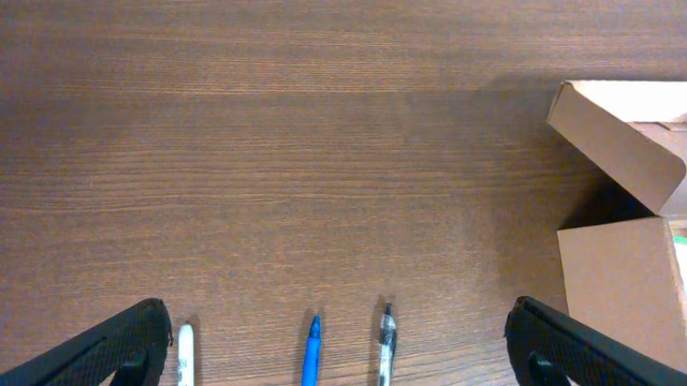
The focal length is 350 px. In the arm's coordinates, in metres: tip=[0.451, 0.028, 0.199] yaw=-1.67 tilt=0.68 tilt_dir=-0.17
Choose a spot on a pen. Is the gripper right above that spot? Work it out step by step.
Pen: at (311, 364)
Spot straight below the gripper: (327, 286)
Gap right in the picture ≈ -0.011 m
Gap up in the picture ≈ -0.059 m
Picture right, in the arm's axes = (cos(yaw), sin(yaw)) = (cos(-1.67), sin(-1.67)) = (-0.099, -0.995)
Picture up, in the arm's axes = (-sin(yaw), cos(yaw)) = (0.995, -0.099)
Move = gap right * picture right + gap up * picture up = -0.011 * (-0.099, -0.995) + (-0.059) * (0.995, -0.099) = (-0.058, 0.017) m
New position = tip + move = (0.451, 0.028) + (-0.058, 0.017) = (0.393, 0.045) m
Length of the move = sqrt((-0.058)^2 + 0.017^2) = 0.060 m
Lined up (within 0.02 m)? 0.060 >= 0.02, so no
